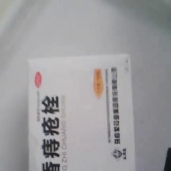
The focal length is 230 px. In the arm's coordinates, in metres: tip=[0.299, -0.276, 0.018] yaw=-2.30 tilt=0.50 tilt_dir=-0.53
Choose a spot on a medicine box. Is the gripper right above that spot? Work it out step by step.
Medicine box: pixel (83, 135)
Going straight down, the gripper lands at: (77, 163)
Offset right in the image ≈ 0.002 m
Offset up in the image ≈ 0.014 m
Image right, in the arm's axes = (cos(yaw), sin(yaw)) = (cos(-2.30), sin(-2.30)) = (-0.666, -0.746)
Image up, in the arm's axes = (-sin(yaw), cos(yaw)) = (0.746, -0.666)
Move = offset right × image right + offset up × image up = 0.002 × (-0.666, -0.746) + 0.014 × (0.746, -0.666) = (0.009, -0.011) m
New position = tip + move = (0.299, -0.276) + (0.009, -0.011) = (0.308, -0.287) m
Distance to move = √(0.009² + (-0.011)²) = 0.014 m
Lined up (within 0.02 m)? 0.014 < 0.02, so yes
